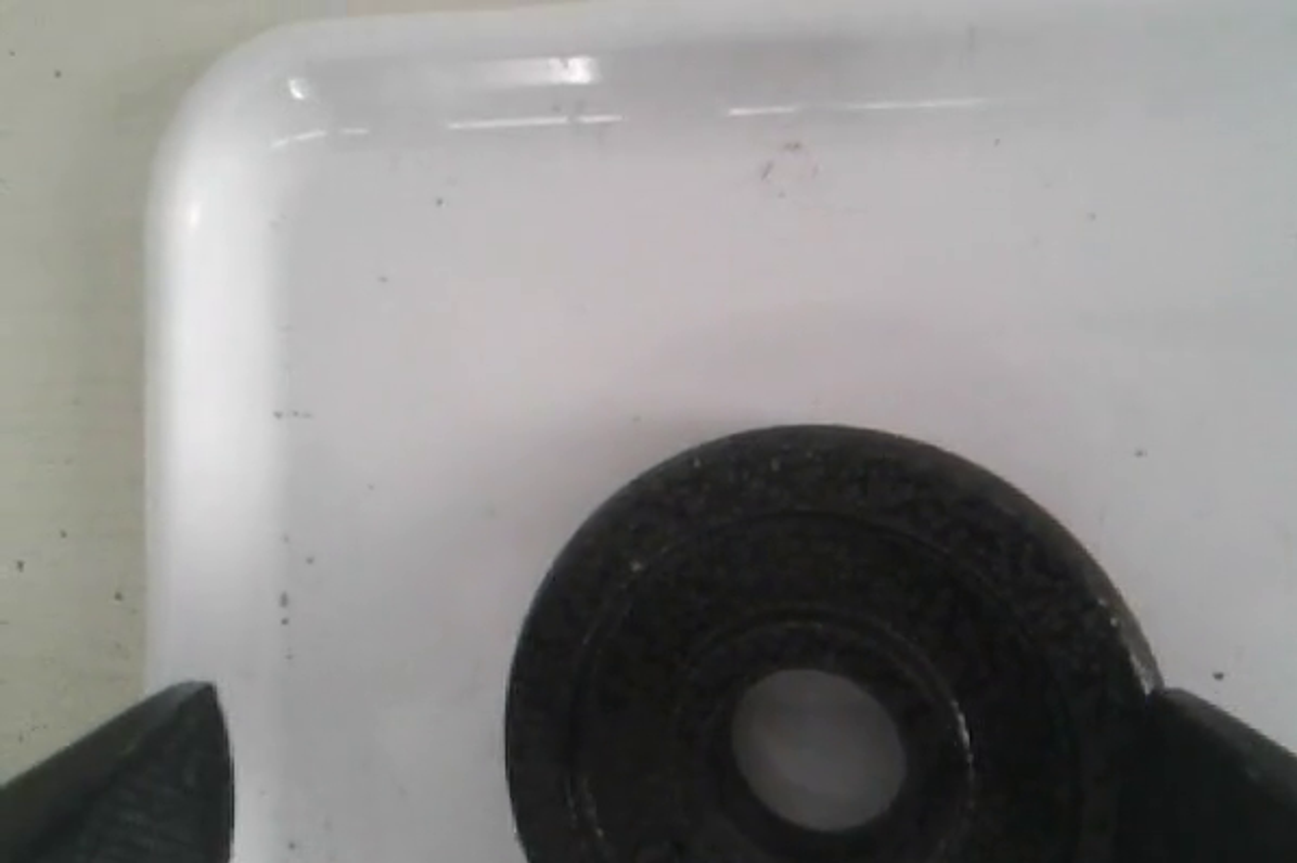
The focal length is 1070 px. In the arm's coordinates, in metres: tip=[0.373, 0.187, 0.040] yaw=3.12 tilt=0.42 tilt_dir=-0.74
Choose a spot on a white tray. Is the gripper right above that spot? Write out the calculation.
White tray: at (480, 261)
Spot straight below the gripper: (746, 688)
Gap right in the image ≈ -0.047 m
Gap up in the image ≈ 0.060 m
Image right, in the arm's axes = (cos(yaw), sin(yaw)) = (cos(3.12), sin(3.12)) = (-1.000, 0.022)
Image up, in the arm's axes = (-sin(yaw), cos(yaw)) = (-0.022, -1.000)
Move = gap right × image right + gap up × image up = -0.047 × (-1.000, 0.022) + 0.060 × (-0.022, -1.000) = (0.046, -0.061) m
Goal = tip + move = (0.373, 0.187) + (0.046, -0.061) = (0.419, 0.126) m
Distance to move = √(0.046² + (-0.061)²) = 0.076 m
Lined up (within 0.02 m)? 0.076 ≥ 0.02, so no
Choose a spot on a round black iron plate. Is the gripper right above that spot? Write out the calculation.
Round black iron plate: at (859, 554)
Spot straight below the gripper: (746, 688)
Gap right in the image ≈ 0.015 m
Gap up in the image ≈ 0.020 m
Image right, in the arm's axes = (cos(yaw), sin(yaw)) = (cos(3.12), sin(3.12)) = (-1.000, 0.022)
Image up, in the arm's axes = (-sin(yaw), cos(yaw)) = (-0.022, -1.000)
Move = gap right × image right + gap up × image up = 0.015 × (-1.000, 0.022) + 0.020 × (-0.022, -1.000) = (-0.015, -0.020) m
Goal = tip + move = (0.373, 0.187) + (-0.015, -0.020) = (0.358, 0.167) m
Distance to move = √((-0.015)² + (-0.020)²) = 0.025 m
Lined up (within 0.02 m)? 0.025 ≥ 0.02, so no
